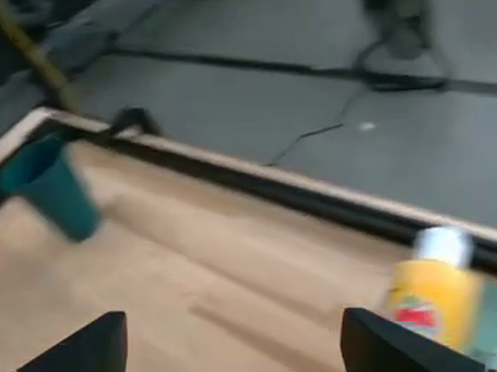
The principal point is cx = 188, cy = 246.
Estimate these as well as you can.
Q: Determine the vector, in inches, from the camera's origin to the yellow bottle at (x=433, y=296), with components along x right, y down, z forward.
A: 5.2, 1.2, 10.5
